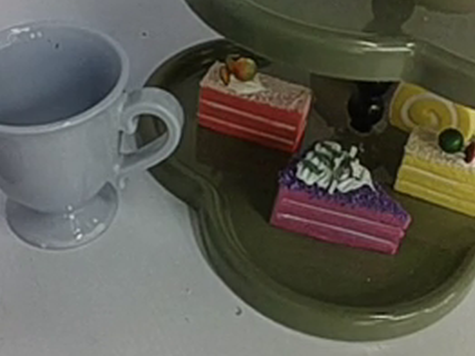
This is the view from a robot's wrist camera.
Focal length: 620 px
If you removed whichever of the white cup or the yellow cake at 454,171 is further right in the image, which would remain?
The white cup
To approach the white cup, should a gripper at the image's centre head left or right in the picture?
Left
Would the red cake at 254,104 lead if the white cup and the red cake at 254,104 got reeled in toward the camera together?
No
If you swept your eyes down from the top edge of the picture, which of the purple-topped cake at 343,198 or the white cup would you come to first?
The white cup
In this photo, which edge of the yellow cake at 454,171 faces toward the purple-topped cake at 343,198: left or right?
Left
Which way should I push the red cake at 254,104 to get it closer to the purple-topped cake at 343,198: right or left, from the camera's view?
Right
